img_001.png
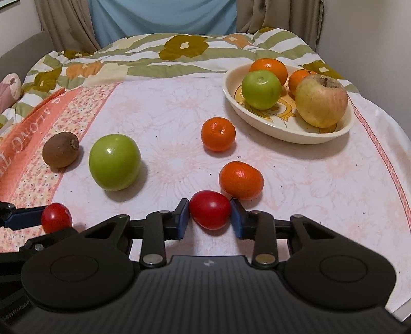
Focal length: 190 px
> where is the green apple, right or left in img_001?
left
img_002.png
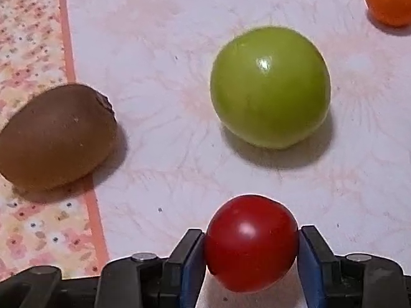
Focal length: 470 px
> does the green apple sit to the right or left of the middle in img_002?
right
